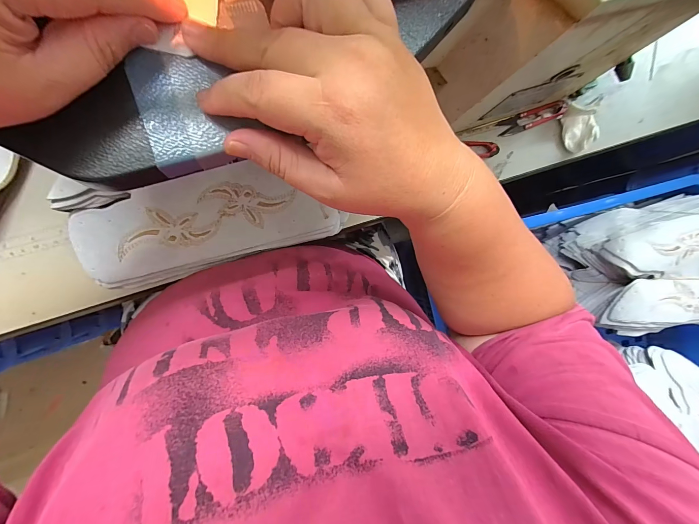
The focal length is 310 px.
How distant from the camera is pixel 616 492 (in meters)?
0.15

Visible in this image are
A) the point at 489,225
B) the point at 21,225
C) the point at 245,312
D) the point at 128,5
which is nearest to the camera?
the point at 128,5

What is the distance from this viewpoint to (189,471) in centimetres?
15.4

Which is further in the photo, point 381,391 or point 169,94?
point 381,391

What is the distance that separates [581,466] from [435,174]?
171mm

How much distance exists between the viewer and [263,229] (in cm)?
32.9

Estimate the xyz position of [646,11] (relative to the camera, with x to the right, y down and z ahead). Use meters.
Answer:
(0.217, -0.183, 0.223)

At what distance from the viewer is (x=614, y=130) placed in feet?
1.40

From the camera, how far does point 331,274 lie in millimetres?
314

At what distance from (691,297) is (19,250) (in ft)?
2.57

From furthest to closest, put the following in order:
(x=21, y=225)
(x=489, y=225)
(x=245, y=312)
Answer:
(x=21, y=225) → (x=245, y=312) → (x=489, y=225)

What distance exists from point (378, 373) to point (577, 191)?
833 millimetres

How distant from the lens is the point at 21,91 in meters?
0.12

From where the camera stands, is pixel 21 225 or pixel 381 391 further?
pixel 21 225

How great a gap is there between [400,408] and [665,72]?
0.62 m

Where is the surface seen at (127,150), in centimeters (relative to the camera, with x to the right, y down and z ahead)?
(-11.3, -5.7, 15.6)

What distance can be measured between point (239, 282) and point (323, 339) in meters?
0.12

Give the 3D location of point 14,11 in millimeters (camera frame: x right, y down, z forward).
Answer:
(-121, -90, 111)

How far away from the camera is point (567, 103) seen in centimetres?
41.3

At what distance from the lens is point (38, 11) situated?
0.377 feet

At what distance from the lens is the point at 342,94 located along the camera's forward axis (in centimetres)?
12.8

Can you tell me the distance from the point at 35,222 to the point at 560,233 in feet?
2.30

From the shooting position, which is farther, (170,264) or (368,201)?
(170,264)
